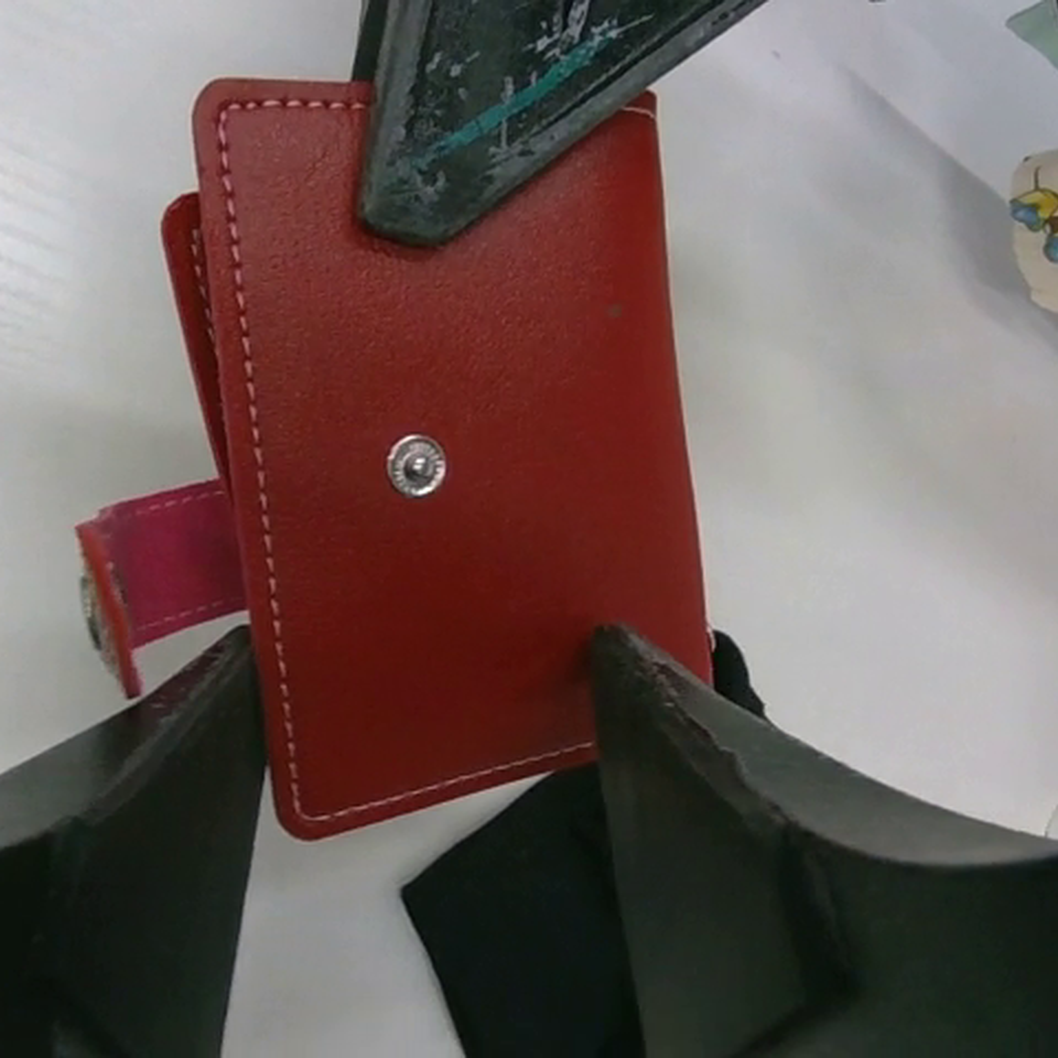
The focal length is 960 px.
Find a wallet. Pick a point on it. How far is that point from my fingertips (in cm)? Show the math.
Where the fingertips would meet: pixel (430, 639), depth: about 15.0 cm
Wallet: pixel (441, 519), depth: about 13.5 cm
Ahead = object depth - fingertip depth = 13.5 - 15.0 = -1.5 cm
Right of the fingertips: about 0.2 cm
Down from the fingertips: about -1.9 cm
Total distance = sqrt(ahead^2 + right^2 + down^2) = sqrt((-1.5)^2 + 0.2^2 + (-1.9)^2) = 2.4 cm
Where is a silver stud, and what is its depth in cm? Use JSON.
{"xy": [415, 461], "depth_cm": 13.3}
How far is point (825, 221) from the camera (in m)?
0.35
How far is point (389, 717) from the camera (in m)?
0.14
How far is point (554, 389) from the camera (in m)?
0.14
